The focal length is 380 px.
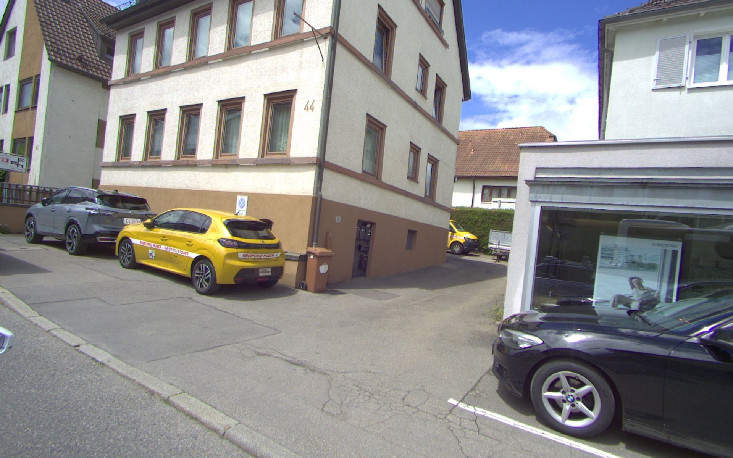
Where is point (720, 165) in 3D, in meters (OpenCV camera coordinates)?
(4.60, -0.93, 4.91)

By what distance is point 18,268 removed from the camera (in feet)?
23.5

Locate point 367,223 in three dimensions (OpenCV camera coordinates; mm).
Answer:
(-28, -429, 10889)

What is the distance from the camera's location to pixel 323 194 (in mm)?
8867

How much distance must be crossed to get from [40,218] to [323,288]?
8.02 metres

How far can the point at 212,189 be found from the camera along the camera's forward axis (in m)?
10.5

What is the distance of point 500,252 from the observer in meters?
19.9

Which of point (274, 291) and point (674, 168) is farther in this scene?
point (274, 291)

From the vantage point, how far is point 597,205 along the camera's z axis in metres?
5.08

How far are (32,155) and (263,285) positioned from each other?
16891 millimetres

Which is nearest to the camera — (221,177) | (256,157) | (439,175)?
(256,157)

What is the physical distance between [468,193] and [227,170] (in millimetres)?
22144

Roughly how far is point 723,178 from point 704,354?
343 cm

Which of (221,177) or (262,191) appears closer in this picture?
(262,191)

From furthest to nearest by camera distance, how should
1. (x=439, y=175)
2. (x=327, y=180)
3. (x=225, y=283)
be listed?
(x=439, y=175) > (x=327, y=180) > (x=225, y=283)

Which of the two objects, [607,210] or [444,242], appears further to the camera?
[444,242]

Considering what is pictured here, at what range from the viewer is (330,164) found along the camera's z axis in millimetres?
8824

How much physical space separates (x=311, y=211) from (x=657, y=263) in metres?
6.27

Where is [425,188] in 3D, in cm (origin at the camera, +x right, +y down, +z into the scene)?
(210, -179, 1382)

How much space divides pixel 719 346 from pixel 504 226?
818 inches

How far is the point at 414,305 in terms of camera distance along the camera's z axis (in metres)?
8.02

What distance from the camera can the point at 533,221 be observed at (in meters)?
5.77

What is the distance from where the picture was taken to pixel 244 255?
6.80m
